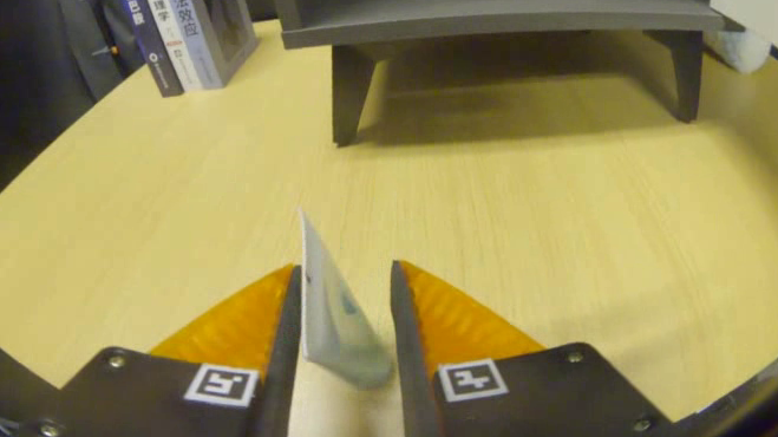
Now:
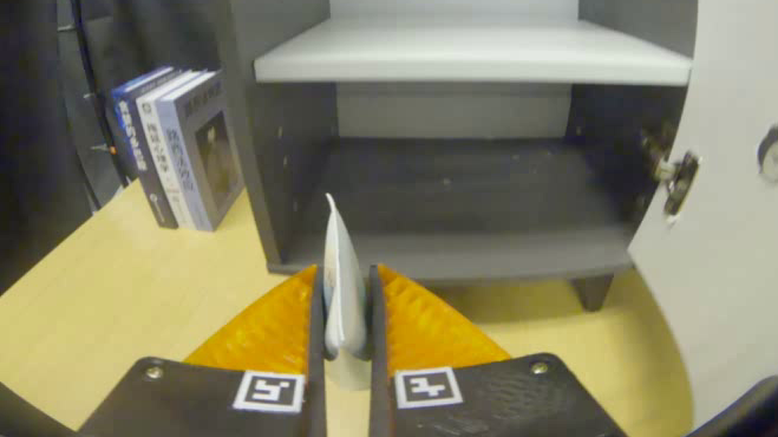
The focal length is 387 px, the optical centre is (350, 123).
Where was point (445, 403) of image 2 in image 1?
on the gripper
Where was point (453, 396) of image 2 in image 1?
on the gripper
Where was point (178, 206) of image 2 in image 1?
[182, 61]
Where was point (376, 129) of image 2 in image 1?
out of view
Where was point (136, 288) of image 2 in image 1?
[134, 159]
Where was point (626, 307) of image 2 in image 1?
[722, 121]
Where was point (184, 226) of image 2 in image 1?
[190, 87]
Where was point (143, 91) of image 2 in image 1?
out of view
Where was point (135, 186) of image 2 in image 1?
[136, 74]
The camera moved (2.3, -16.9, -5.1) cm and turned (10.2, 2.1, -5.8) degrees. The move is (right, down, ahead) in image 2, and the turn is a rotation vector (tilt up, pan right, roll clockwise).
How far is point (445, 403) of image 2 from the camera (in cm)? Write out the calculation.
Match in image 1: it moves with the camera, so can't triangulate
Depth by eye ≈ 5.6 cm
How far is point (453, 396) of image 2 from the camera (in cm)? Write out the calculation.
Match in image 1: it moves with the camera, so can't triangulate
Depth by eye ≈ 5.8 cm
